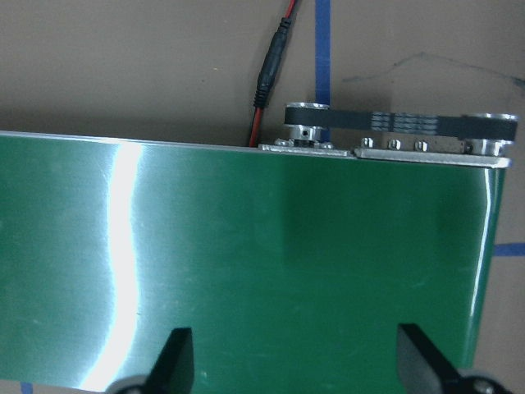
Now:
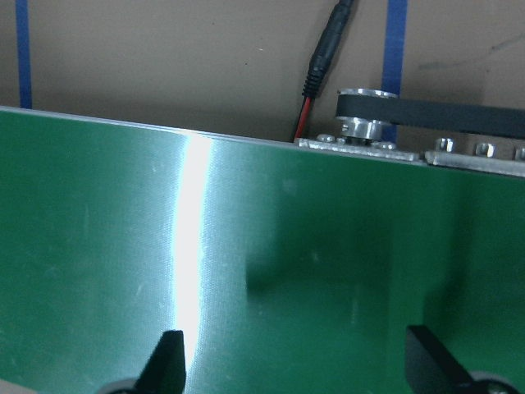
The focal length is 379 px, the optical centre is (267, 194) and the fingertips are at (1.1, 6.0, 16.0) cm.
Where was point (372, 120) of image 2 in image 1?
[312, 126]
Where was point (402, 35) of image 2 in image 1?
[328, 56]
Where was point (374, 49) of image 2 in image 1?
[307, 67]
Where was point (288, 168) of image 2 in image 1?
[255, 169]
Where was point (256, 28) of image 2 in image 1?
[210, 51]
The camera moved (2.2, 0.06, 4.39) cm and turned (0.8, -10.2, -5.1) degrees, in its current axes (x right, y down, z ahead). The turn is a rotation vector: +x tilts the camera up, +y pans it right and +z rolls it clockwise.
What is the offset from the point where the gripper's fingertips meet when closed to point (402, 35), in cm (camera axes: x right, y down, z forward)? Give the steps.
In image 1: (328, 56)
Lens distortion: small
Without the rotation = (328, 56) rotated by (-0.8, 10.2, 5.1) degrees = (412, 65)
Disparity in y = 65 - 35 = 30 px
Pixels from centre = 65 - 194 = -129 px
Depth = (focal length * move down - pixels from centre * move ahead) / disparity = (379 * 0.06 - (-129) * 4.39) / 30 = (22.74 - (-566.31)) / 30 = 589.05 / 30 = 19.6 cm
Right of the camera = (x - centre x) * depth / focal length = (402 - 267) * 19.6 / 379 = 7.0 cm
Down from the camera = (y - centre y) * depth / focal length = (35 - 194) * 19.6 / 379 = -8.2 cm
From the fingertips = (right, down, depth) - fingertips = (7.0, -8.2, 19.6) - (1.1, 6.0, 16.0) = (5.9, -14.2, 3.6) cm
Would closing now pinch that exact spot? no
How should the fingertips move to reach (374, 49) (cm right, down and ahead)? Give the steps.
In image 1: (307, 67)
Lens distortion: small
Without the rotation = (307, 67) rotated by (-0.8, 10.2, 5.1) degrees = (388, 75)
Disparity in y = 75 - 49 = 26 px
Pixels from centre = 75 - 194 = -119 px
Depth = (focal length * move down - pixels from centre * move ahead) / disparity = (379 * 0.06 - (-119) * 4.39) / 26 = (22.74 - (-522.41)) / 26 = 545.15 / 26 = 21.0 cm
Right of the camera = (x - centre x) * depth / focal length = (374 - 267) * 21.0 / 379 = 5.9 cm
Down from the camera = (y - centre y) * depth / focal length = (49 - 194) * 21.0 / 379 = -8.0 cm
From the fingertips = (right, down, depth) - fingertips = (5.9, -8.0, 21.0) - (1.1, 6.0, 16.0) = (4.8, -14.0, 5.0) cm
Would closing now pinch that exact spot? no
